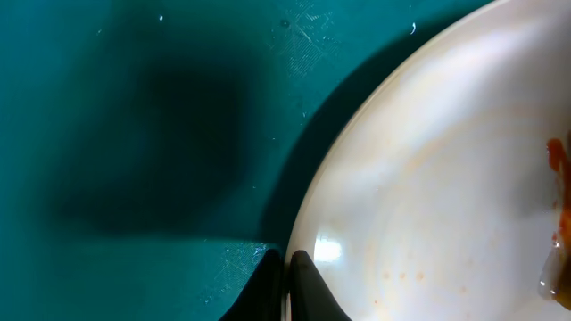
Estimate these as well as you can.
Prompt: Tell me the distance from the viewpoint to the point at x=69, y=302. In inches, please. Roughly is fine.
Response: About 4in.

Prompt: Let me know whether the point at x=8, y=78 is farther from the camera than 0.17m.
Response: No.

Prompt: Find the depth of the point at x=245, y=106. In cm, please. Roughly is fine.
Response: About 9cm.

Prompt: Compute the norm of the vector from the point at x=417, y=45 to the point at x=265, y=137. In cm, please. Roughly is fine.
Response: About 6cm.

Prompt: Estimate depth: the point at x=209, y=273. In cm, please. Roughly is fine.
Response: About 10cm.

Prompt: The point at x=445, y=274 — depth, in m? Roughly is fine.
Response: About 0.12m.

